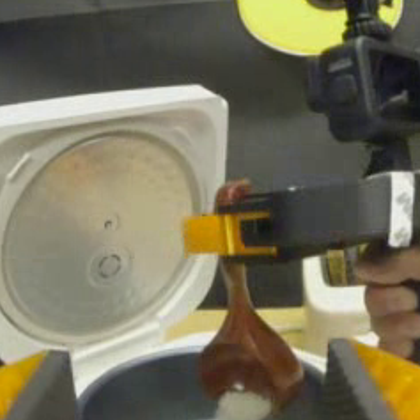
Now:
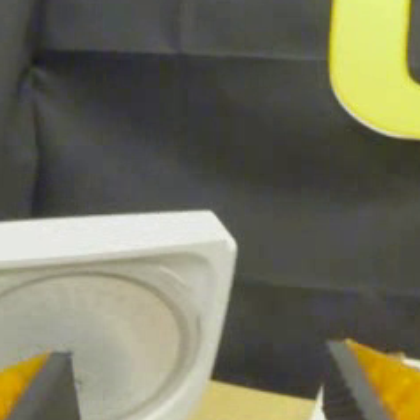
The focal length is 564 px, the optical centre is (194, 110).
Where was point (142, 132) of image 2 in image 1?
[74, 87]
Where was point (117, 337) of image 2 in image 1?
[142, 208]
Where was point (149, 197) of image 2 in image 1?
hidden
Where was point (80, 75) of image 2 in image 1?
[7, 44]
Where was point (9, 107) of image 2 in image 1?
out of view
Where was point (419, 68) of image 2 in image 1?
out of view
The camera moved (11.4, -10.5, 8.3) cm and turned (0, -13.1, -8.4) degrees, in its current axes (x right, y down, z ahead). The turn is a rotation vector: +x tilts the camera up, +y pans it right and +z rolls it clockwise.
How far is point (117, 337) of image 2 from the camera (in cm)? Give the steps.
Match in image 1: (142, 208)
Lens distortion: too large to triangulate
Depth by eye: about 41.3 cm
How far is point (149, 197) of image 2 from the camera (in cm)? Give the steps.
Match in image 1: hidden, so can't triangulate
Depth by eye: about 97.1 cm
